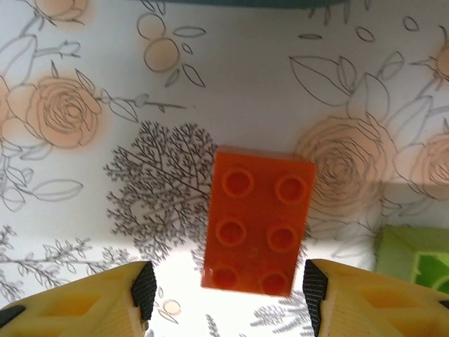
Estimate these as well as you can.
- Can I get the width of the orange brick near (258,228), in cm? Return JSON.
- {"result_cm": 3.1}
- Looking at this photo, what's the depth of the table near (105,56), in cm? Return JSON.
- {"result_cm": 9.7}
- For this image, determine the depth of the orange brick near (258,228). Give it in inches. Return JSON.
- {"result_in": 3.5}
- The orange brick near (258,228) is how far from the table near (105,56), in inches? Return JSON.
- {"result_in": 3.2}
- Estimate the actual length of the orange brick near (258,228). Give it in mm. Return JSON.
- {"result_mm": 47}
